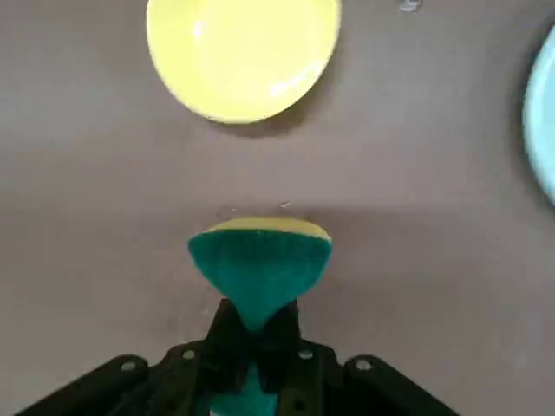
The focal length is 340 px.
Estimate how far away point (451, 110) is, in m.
0.230
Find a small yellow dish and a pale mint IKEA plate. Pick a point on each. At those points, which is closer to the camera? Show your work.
Small yellow dish: pixel (238, 60), depth ≈ 24.2 cm
Pale mint IKEA plate: pixel (538, 116), depth ≈ 21.1 cm
Compare the depths: 21.1 < 24.2
Answer: pale mint IKEA plate
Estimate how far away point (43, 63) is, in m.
0.274
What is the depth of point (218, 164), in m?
0.264
